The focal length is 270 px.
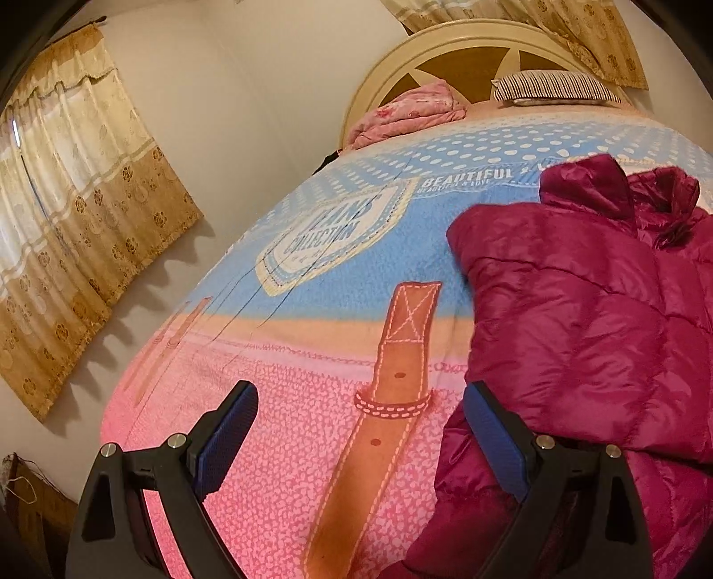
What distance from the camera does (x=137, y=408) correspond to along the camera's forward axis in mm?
340

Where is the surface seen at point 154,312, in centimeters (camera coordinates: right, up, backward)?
(-110.3, -2.9, -117.6)

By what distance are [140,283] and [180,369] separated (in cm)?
115.7

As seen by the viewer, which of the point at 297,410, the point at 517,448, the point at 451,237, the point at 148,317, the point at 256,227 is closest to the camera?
the point at 517,448

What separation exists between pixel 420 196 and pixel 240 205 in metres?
1.550

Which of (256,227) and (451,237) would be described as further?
(256,227)

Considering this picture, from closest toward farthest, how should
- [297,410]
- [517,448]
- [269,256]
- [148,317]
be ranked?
[517,448], [297,410], [269,256], [148,317]

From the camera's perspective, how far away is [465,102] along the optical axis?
1.132 m

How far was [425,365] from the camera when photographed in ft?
0.659

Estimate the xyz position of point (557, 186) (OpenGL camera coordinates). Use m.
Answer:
(0.211, 0.128, -0.214)

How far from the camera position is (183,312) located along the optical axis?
548 mm

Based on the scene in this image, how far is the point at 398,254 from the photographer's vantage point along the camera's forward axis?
1.071 ft

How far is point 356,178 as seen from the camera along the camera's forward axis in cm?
71.9

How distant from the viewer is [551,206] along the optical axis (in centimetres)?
20.6

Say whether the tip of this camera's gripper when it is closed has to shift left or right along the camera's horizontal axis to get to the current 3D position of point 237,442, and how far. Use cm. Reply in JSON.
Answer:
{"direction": "left", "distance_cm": 4.4}

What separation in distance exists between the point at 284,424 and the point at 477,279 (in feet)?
0.642

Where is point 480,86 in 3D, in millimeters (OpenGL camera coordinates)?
(659, 1201, -1019)

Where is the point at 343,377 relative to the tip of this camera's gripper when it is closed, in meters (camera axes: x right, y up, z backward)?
(-0.013, -0.025, -0.095)

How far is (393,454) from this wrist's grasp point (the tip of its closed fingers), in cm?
7.2

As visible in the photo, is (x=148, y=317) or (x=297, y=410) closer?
(x=297, y=410)

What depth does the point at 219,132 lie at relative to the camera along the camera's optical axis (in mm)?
1369

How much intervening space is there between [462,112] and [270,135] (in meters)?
1.466

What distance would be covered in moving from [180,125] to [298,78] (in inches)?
33.91

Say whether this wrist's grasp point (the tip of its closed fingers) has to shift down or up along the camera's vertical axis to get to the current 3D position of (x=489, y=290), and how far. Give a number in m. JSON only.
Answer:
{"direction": "up", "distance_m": 0.046}

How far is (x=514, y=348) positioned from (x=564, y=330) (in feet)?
0.103

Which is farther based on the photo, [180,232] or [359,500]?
[180,232]

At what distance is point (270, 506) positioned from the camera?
0.519 feet
